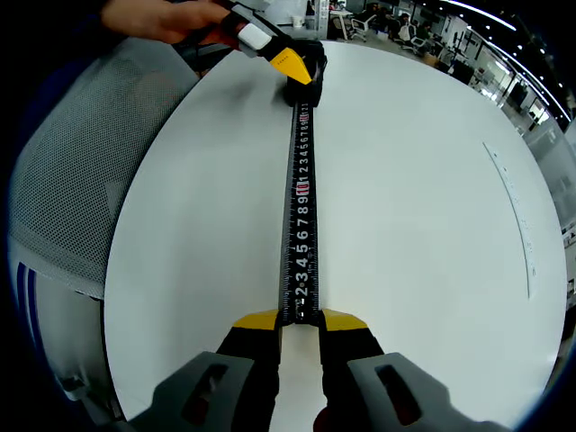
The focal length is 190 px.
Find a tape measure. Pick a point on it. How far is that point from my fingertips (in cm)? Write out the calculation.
Where the fingertips would meet: pixel (300, 308), depth ≈ 12.5 cm
Tape measure: pixel (299, 294), depth ≈ 11.4 cm
Forward = object depth − fingertip depth = 11.4 − 12.5 = -1.1 cm
Right of the fingertips ≈ -0.1 cm
Down from the fingertips ≈ -1.5 cm
Straight-line distance = √(forward² + right² + down²) = √((-1.1)² + (-0.1)² + (-1.5)²) = 1.9 cm
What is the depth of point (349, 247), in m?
0.146
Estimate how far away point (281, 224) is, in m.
0.155
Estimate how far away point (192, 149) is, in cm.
19.5
